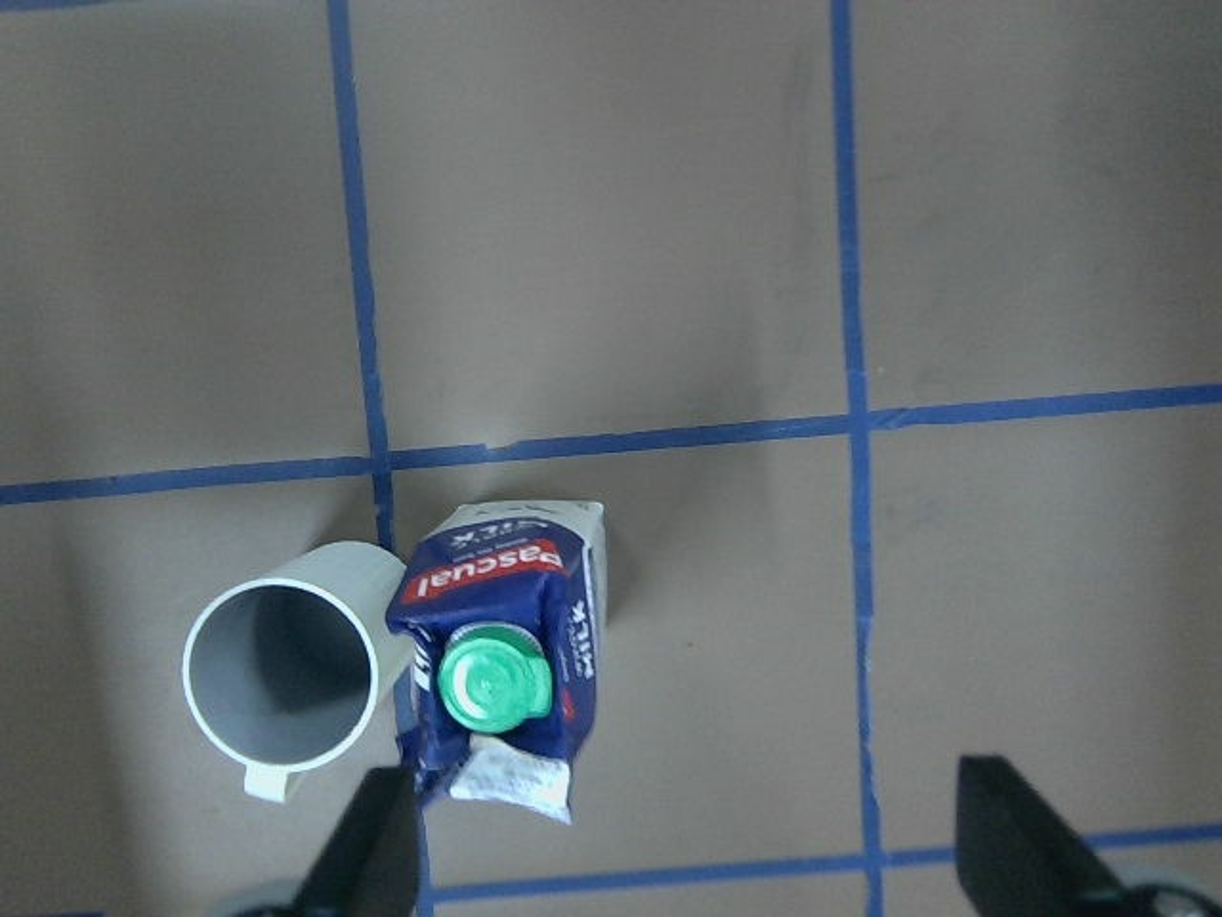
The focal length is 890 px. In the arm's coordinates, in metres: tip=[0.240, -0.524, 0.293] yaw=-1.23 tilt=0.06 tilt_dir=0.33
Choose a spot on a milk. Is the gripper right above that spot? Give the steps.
Milk: at (501, 660)
Spot straight below the gripper: (640, 541)
Offset right in the image ≈ -0.046 m
Offset up in the image ≈ -0.007 m
Image right, in the arm's axes = (cos(yaw), sin(yaw)) = (cos(-1.23), sin(-1.23)) = (0.334, -0.942)
Image up, in the arm's axes = (-sin(yaw), cos(yaw)) = (0.942, 0.334)
Move = offset right * image right + offset up * image up = -0.046 * (0.334, -0.942) + (-0.007) * (0.942, 0.334) = (-0.022, 0.041) m
Goal = tip + move = (0.240, -0.524) + (-0.022, 0.041) = (0.218, -0.483) m
Distance to move = sqrt((-0.022)^2 + 0.041^2) = 0.047 m
Lined up (within 0.02 m)? 0.047 >= 0.02, so no
